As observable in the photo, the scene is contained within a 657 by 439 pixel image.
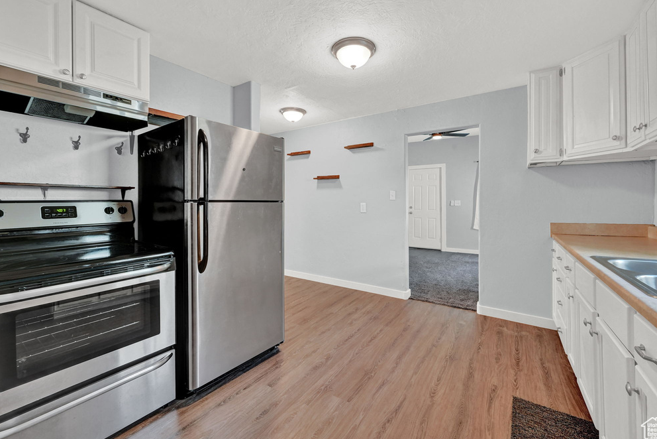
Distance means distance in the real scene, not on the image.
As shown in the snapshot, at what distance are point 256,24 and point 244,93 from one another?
0.99 metres

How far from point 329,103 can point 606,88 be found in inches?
97.4

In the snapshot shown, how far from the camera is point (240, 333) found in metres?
2.06

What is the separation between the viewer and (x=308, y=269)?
4.64 meters

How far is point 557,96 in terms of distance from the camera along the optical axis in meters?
2.50

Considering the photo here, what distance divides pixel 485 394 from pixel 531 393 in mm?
295

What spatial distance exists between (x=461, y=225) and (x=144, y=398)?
647 centimetres

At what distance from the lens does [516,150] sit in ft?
9.57

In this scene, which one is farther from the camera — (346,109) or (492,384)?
(346,109)

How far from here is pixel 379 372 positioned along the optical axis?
6.95 ft

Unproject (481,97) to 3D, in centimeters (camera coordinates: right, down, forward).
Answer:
(165, -131, 311)

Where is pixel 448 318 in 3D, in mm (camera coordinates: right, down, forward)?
(1266, 1046, 3064)

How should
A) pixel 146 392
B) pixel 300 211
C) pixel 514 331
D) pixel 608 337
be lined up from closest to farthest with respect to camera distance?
pixel 608 337 → pixel 146 392 → pixel 514 331 → pixel 300 211

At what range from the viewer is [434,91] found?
308cm

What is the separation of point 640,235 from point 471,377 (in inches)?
76.5

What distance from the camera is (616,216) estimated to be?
253 centimetres

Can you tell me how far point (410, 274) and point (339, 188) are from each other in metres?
1.92

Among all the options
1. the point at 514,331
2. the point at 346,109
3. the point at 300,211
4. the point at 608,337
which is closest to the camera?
the point at 608,337

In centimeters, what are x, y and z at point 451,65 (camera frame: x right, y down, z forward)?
(106, -132, 248)

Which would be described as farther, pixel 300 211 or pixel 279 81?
pixel 300 211

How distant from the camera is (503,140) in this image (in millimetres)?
2989

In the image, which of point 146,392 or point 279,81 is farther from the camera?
point 279,81

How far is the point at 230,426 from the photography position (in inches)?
63.5
